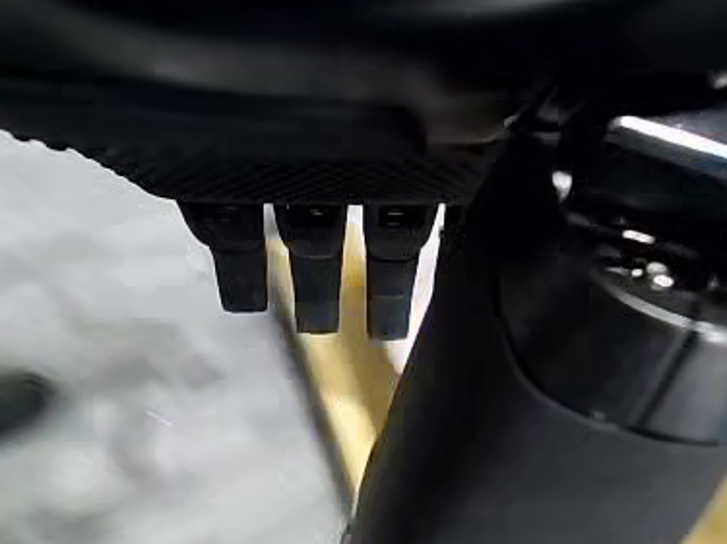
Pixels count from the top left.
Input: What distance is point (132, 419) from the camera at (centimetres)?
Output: 55.3 cm
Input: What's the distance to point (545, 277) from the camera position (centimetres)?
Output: 5.0 cm
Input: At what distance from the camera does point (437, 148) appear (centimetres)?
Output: 7.1 cm
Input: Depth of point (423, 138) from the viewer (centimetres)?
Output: 6.2 cm
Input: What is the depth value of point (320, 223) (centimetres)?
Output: 14.4 cm
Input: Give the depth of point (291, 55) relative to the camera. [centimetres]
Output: 5.2 cm
